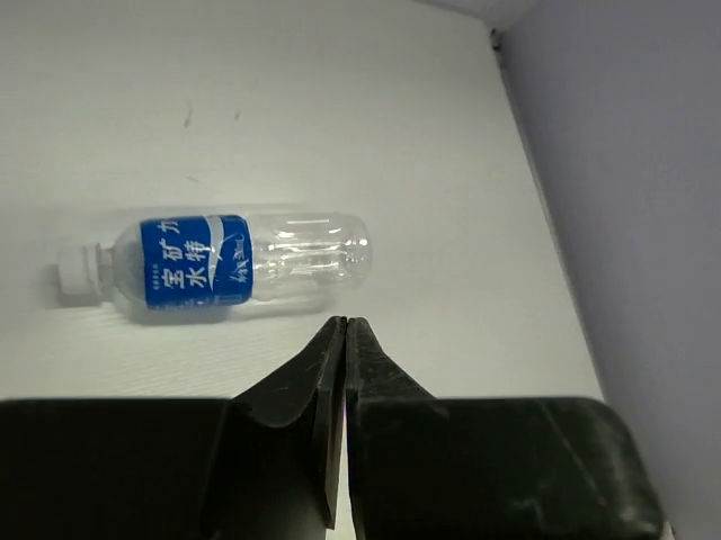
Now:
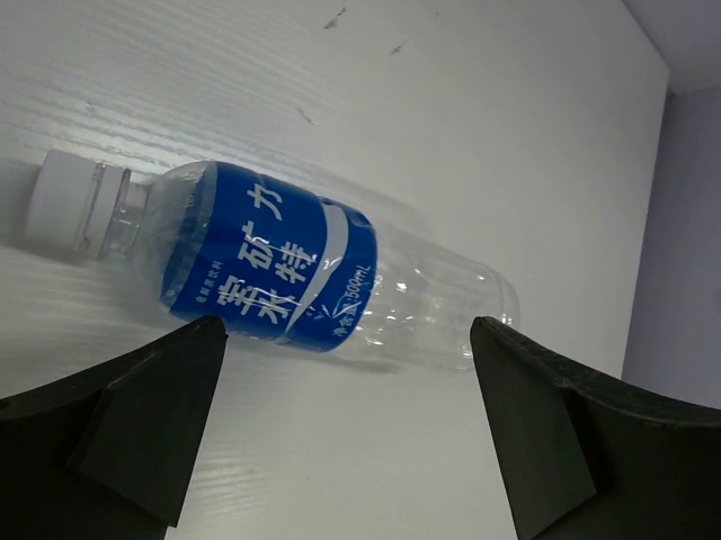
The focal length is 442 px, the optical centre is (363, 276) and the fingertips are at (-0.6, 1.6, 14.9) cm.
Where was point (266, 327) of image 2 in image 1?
[200, 291]
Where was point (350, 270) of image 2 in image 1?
[232, 244]
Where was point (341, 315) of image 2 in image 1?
[238, 269]
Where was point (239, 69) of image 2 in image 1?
[143, 173]
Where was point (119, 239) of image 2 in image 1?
[108, 278]
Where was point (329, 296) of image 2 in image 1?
[225, 261]
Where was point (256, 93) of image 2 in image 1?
[157, 180]
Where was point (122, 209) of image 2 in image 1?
[102, 263]
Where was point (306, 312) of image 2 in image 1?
[216, 274]
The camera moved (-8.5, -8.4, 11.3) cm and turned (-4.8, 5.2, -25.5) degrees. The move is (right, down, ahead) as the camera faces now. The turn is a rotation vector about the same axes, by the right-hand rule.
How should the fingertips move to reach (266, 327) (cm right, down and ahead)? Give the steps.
Match in image 1: (200, 291)
Lens distortion: small
With the camera's turn undone = (200, 291) rotated by (4.8, -5.2, 25.5) degrees = (171, 171)
Shift in y = 171 - 327 = -156 px
Pixels from centre = 171 - 276 = -105 px
Depth = (focal length * move down - pixels from centre * move ahead) / shift = (442 * (-8.4) - (-105) * 11.3) / (-156) = (-3712.8 - (-1186.5)) / (-156) = -2526.3 / (-156) = 16.2 cm
Right of the camera = (x - centre x) * depth / focal length = (266 - 363) * 16.2 / 442 = -3.6 cm
Down from the camera = (y - centre y) * depth / focal length = (327 - 276) * 16.2 / 442 = 1.9 cm
From the fingertips = (right, down, depth) - fingertips = (-3.6, 1.9, 16.2) - (-0.6, 1.6, 14.9) = (-3.0, 0.3, 1.3) cm
Would closing now pinch that exact spot? maybe
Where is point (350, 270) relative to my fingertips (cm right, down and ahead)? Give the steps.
Match in image 1: (232, 244)
Lens distortion: small
With the camera's turn undone = (232, 244) rotated by (4.8, -5.2, 25.5) degrees = (222, 141)
Shift in y = 141 - 270 = -129 px
Pixels from centre = 141 - 276 = -135 px
Depth = (focal length * move down - pixels from centre * move ahead) / shift = (442 * (-8.4) - (-135) * 11.3) / (-129) = (-3712.8 - (-1525.5)) / (-129) = -2187.3 / (-129) = 17.0 cm
Right of the camera = (x - centre x) * depth / focal length = (350 - 363) * 17.0 / 442 = -0.5 cm
Down from the camera = (y - centre y) * depth / focal length = (270 - 276) * 17.0 / 442 = -0.2 cm
From the fingertips = (right, down, depth) - fingertips = (-0.5, -0.2, 17.0) - (-0.6, 1.6, 14.9) = (0.1, -1.8, 2.1) cm
Would closing now pinch that exact spot? no
